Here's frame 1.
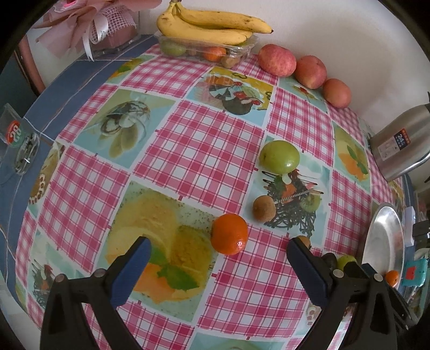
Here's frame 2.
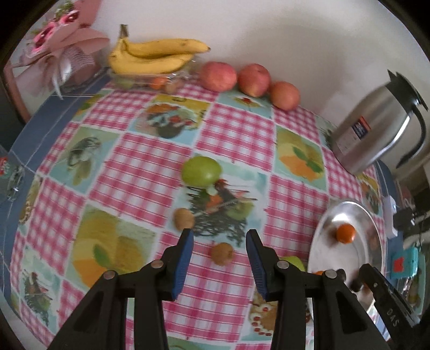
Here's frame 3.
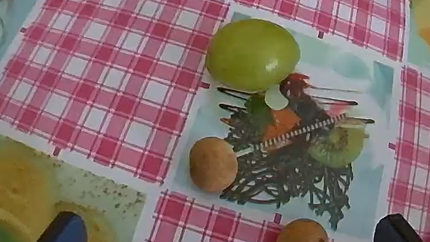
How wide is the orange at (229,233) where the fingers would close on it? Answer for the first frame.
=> 3.2cm
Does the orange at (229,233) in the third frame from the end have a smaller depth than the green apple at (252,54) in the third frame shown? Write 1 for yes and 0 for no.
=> 1
